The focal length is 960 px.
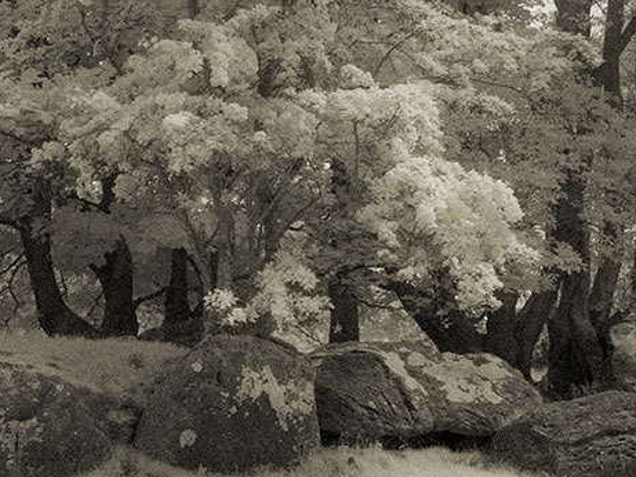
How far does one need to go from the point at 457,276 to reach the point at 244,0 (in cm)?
380

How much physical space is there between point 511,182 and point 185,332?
17.7 ft

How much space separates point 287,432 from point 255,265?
2.05 m

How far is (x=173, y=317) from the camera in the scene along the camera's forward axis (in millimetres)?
15459

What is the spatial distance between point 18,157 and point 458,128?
5.75 m

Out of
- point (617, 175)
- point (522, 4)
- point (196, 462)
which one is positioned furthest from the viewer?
point (522, 4)

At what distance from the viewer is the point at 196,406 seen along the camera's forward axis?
392 inches

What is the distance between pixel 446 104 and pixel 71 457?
6.28 m

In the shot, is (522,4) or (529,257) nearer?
(529,257)

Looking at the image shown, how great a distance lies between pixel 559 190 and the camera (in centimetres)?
1365

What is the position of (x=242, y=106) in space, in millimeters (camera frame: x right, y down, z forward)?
(-728, -1252, 9118)

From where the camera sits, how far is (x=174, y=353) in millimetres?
11300

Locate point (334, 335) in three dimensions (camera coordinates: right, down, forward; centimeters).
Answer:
(27, 164, 1617)

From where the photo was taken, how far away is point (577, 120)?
1443cm

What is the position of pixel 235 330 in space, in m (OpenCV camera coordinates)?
(-1.00, 1.10, 11.39)

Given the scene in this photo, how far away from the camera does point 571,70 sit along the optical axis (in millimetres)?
15091

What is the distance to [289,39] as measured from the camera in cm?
1027

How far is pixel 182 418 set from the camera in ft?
32.5

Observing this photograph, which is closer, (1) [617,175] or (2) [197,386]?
(2) [197,386]

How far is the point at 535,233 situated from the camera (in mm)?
13106

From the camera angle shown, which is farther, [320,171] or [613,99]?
[613,99]

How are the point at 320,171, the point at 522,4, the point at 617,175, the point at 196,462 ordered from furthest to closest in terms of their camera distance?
the point at 522,4 → the point at 617,175 → the point at 320,171 → the point at 196,462

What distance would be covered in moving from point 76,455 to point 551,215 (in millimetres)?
7574
